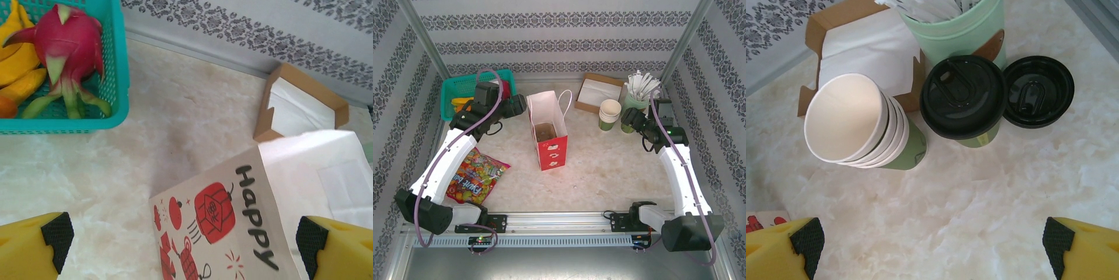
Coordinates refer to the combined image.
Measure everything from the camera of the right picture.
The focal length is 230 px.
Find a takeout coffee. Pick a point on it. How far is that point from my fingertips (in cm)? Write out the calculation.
Where the fingertips would meet: pixel (934, 229), depth ≈ 9.3 cm
Takeout coffee: pixel (963, 97), depth ≈ 21.7 cm
Ahead = object depth − fingertip depth = 21.7 − 9.3 = 12.4 cm
Right of the fingertips ≈ 2.8 cm
Down from the fingertips ≈ -7.8 cm
Total distance = √(ahead² + right² + down²) = √(12.4² + 2.8² + (-7.8)²) = 14.9 cm
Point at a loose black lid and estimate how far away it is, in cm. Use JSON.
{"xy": [1035, 90], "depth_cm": 29.5}
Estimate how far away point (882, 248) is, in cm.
33.2
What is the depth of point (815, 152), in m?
0.21
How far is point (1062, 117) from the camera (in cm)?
29.8
